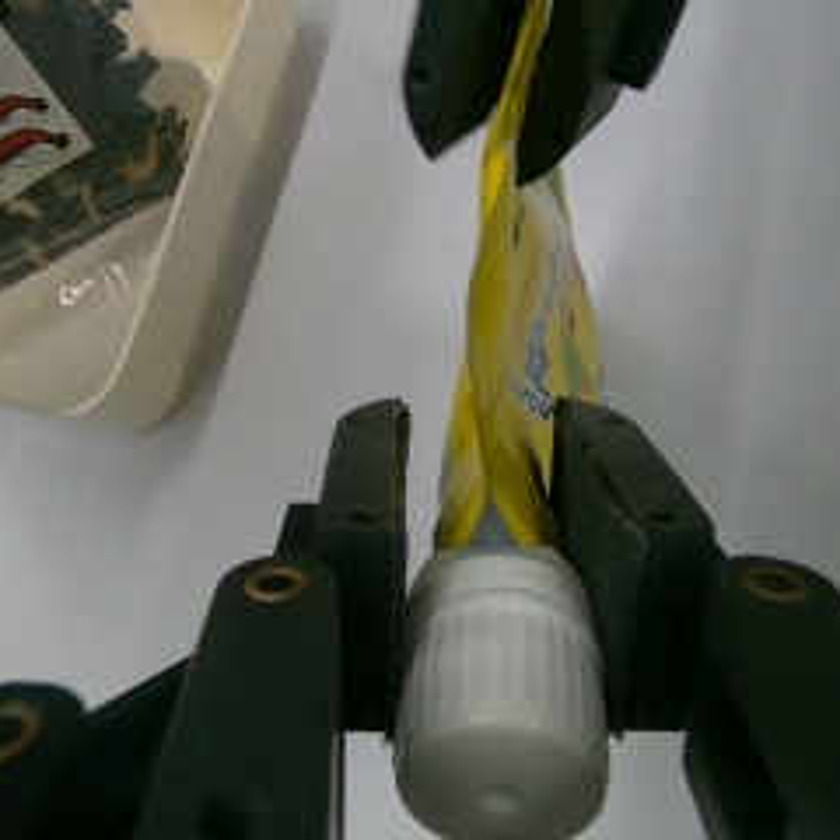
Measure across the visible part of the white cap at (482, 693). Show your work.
Actual size ≈ 1.9 cm
Edges: (404, 693), (600, 693)
Apparent size = 600 − 404 = 196 px
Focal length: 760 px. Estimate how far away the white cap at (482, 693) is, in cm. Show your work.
Distance = focal length × actual size ÷ apparent size = 760 × 1.9 ÷ 196 = 7.4 cm
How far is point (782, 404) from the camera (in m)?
0.26
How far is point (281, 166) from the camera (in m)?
0.33
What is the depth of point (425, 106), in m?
0.11
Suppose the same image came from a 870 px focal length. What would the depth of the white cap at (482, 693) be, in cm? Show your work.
Distance = focal length × actual size ÷ apparent size = 870 × 1.9 ÷ 196 = 8.4 cm
